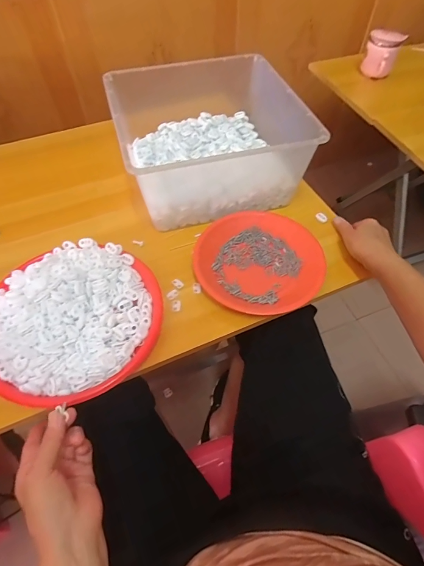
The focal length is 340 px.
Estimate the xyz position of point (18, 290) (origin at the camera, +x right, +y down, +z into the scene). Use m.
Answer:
(-0.260, 0.010, 0.457)

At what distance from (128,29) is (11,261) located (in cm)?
63.5

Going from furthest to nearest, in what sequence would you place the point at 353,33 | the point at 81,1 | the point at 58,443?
the point at 353,33, the point at 81,1, the point at 58,443

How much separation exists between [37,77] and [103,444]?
81.7 centimetres

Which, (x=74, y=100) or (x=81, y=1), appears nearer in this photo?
(x=81, y=1)

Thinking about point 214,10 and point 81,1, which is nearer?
point 81,1

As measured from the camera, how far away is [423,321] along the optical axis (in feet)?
1.313

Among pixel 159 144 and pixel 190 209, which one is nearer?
pixel 190 209

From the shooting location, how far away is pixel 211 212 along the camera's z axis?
1.865ft

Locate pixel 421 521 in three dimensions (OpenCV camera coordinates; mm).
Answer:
(235, 266, 379)

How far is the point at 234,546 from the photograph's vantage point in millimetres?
345

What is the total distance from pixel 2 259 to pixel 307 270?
48.4 cm

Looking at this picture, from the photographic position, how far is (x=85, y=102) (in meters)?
0.874

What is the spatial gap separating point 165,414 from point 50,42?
0.923 m

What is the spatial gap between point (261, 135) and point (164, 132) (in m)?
0.194

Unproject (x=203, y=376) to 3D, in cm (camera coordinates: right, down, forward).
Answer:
(-2.5, 26.0, 94.4)

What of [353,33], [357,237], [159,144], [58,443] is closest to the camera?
[58,443]

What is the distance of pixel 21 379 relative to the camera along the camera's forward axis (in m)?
0.404

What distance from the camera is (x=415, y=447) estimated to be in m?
0.383

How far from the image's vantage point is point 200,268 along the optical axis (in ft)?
1.668

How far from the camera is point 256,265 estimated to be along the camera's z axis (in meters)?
0.530

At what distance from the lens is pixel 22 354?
1.358 feet

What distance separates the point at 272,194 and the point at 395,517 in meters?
0.478
